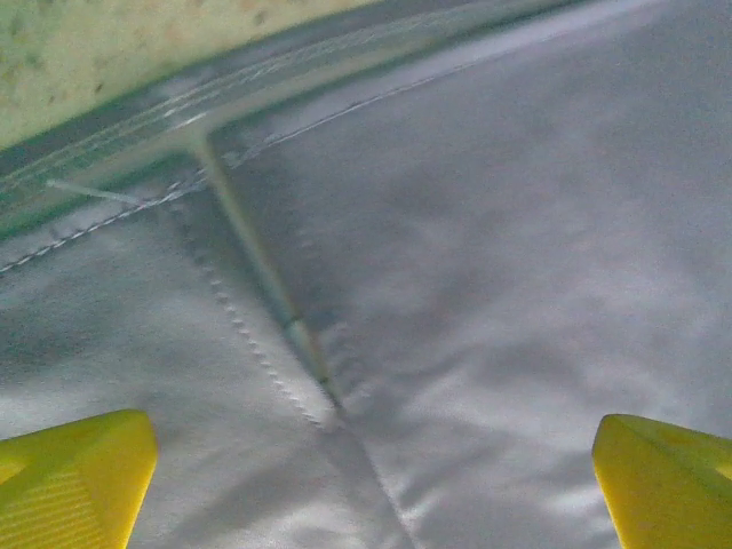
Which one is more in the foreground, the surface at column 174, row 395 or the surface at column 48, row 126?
The surface at column 48, row 126.
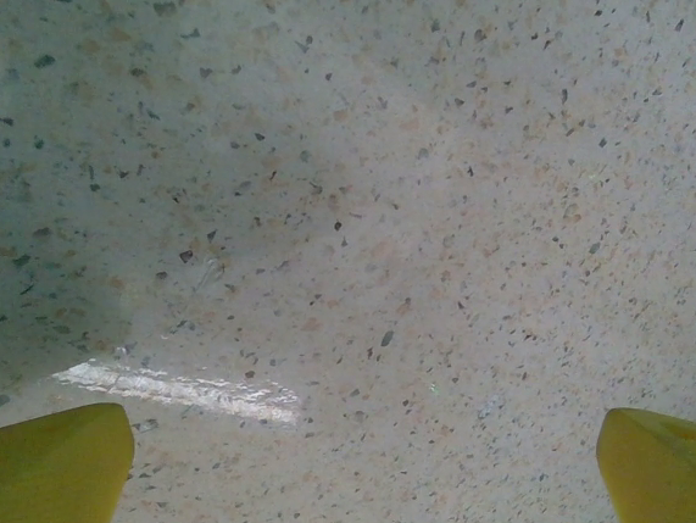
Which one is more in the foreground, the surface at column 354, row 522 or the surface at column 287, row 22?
The surface at column 287, row 22.
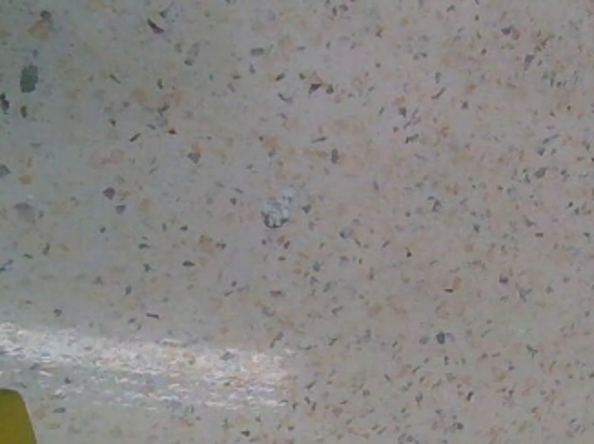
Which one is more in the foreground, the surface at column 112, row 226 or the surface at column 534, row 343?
The surface at column 112, row 226.
